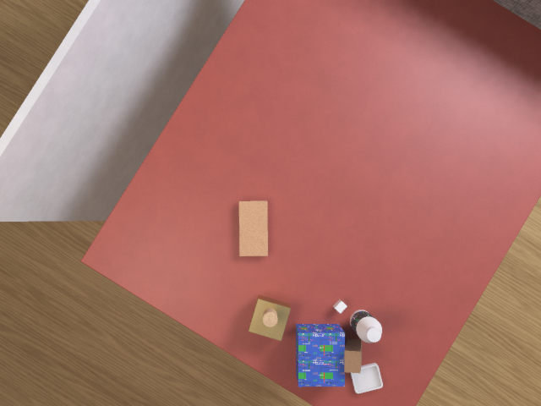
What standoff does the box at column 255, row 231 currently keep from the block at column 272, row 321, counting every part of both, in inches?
3.7 inches
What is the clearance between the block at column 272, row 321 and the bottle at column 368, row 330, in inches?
5.9 inches
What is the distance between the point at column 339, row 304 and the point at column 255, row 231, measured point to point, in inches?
10.3 inches
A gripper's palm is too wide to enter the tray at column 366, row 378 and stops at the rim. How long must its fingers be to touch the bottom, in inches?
0.3 inches
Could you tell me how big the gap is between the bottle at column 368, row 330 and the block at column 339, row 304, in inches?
1.1 inches
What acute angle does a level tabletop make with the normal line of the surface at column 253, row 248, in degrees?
90°
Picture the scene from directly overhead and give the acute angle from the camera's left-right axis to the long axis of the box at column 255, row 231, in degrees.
89°
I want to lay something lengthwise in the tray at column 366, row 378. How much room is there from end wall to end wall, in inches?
2.4 inches
